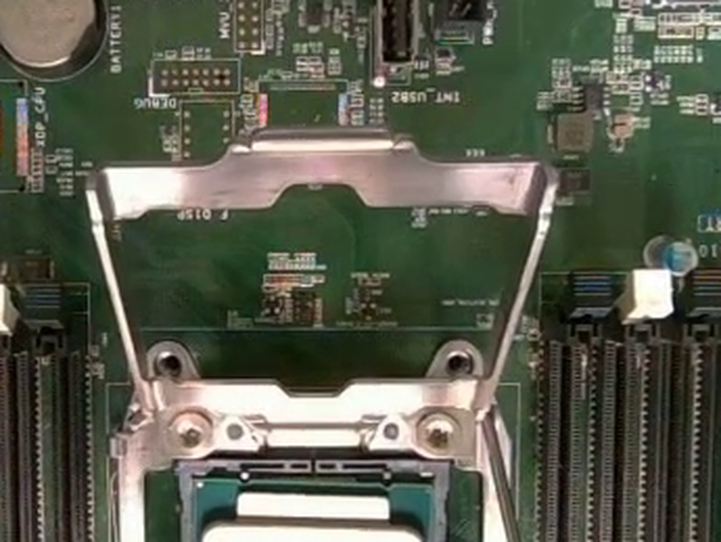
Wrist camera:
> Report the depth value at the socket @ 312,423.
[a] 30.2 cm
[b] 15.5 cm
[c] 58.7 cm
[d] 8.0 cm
b
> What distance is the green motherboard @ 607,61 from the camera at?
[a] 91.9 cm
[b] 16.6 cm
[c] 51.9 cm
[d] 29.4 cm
b
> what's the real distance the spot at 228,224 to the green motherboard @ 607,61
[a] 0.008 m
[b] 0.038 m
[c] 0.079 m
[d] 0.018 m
c
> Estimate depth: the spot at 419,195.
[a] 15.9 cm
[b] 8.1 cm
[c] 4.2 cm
a
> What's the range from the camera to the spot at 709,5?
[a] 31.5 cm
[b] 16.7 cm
b
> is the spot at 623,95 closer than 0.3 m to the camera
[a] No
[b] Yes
b
